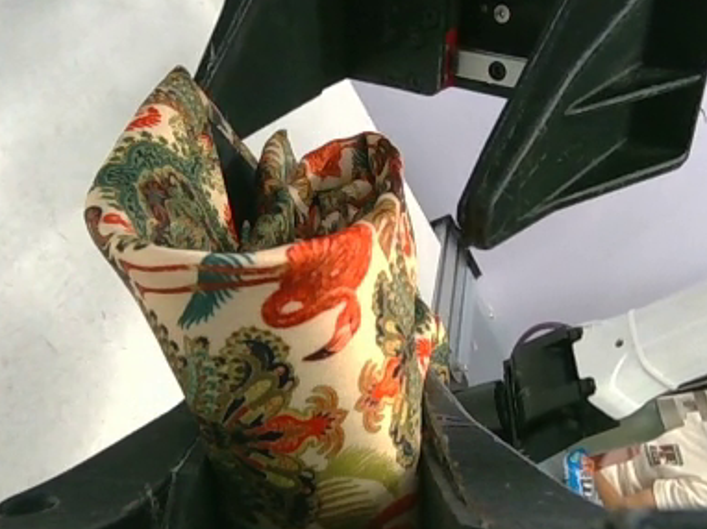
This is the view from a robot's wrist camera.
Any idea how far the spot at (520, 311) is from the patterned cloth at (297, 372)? 86.8 cm
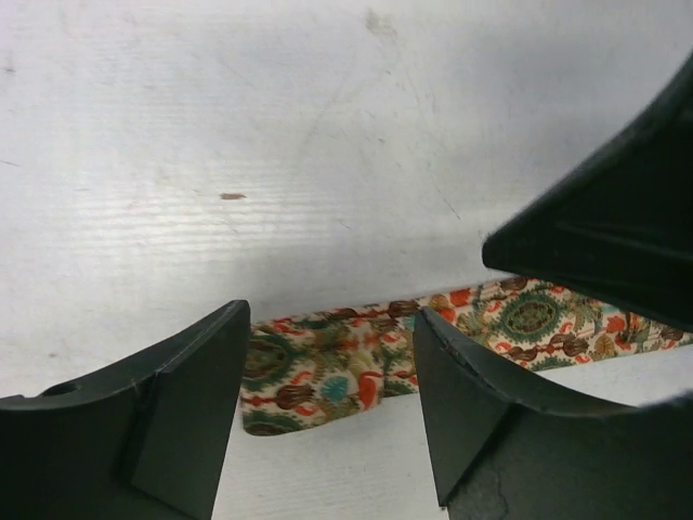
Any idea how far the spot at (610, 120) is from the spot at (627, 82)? 2.8 cm
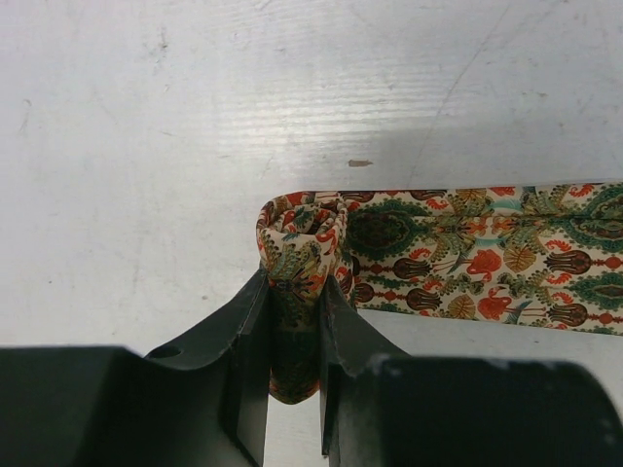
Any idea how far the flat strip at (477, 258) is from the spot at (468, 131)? 6.3 cm
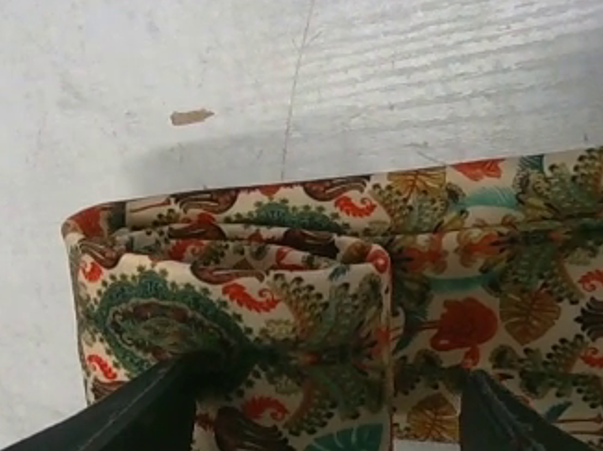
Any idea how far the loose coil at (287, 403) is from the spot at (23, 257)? 12.5 cm
